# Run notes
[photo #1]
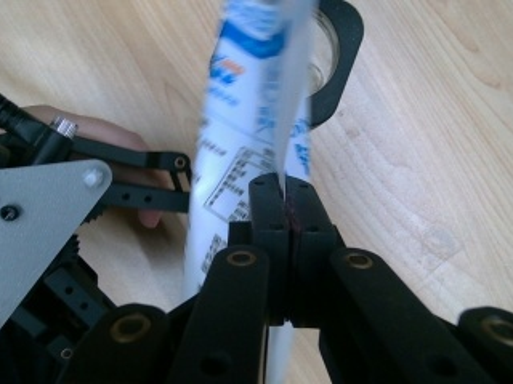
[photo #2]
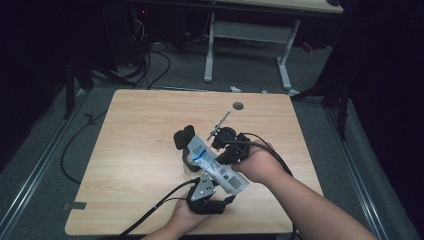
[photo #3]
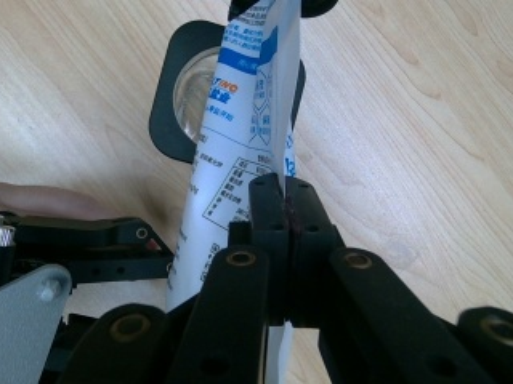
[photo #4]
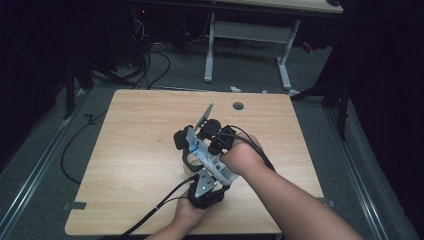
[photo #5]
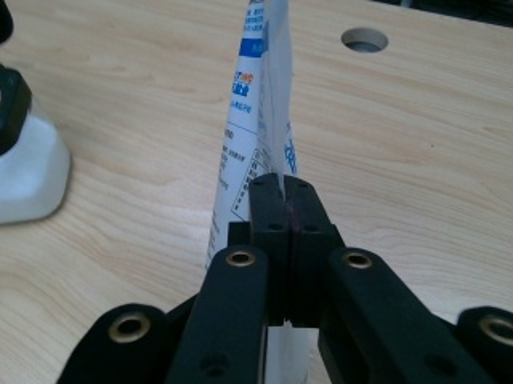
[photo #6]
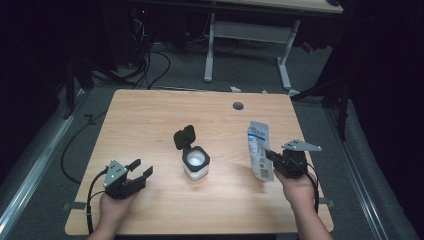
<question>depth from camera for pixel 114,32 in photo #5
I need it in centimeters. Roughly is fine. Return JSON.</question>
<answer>{"estimate_cm": 40}</answer>
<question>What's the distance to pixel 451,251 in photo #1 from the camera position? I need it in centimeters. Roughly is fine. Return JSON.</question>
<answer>{"estimate_cm": 28}</answer>
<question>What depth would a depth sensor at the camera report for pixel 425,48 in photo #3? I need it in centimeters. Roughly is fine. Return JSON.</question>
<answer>{"estimate_cm": 28}</answer>
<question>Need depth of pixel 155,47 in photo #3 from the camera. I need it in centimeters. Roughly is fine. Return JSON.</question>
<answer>{"estimate_cm": 25}</answer>
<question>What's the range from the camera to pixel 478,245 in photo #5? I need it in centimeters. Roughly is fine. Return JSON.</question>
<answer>{"estimate_cm": 23}</answer>
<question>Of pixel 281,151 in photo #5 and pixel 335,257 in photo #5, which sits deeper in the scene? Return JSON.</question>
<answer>{"estimate": "pixel 281,151 in photo #5"}</answer>
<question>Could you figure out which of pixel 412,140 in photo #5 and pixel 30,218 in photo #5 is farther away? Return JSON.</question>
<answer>{"estimate": "pixel 412,140 in photo #5"}</answer>
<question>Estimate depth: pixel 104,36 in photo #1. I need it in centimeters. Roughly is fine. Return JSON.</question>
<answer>{"estimate_cm": 26}</answer>
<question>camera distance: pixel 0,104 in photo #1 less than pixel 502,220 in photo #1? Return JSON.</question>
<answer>{"estimate": true}</answer>
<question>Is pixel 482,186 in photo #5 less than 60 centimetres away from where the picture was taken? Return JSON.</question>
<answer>{"estimate": true}</answer>
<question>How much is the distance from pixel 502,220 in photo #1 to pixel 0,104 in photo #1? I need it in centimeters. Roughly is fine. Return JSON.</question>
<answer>{"estimate_cm": 33}</answer>
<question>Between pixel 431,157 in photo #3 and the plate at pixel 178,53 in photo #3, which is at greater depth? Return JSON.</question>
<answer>{"estimate": "pixel 431,157 in photo #3"}</answer>
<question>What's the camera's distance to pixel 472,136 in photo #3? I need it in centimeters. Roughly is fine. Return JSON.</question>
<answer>{"estimate_cm": 29}</answer>
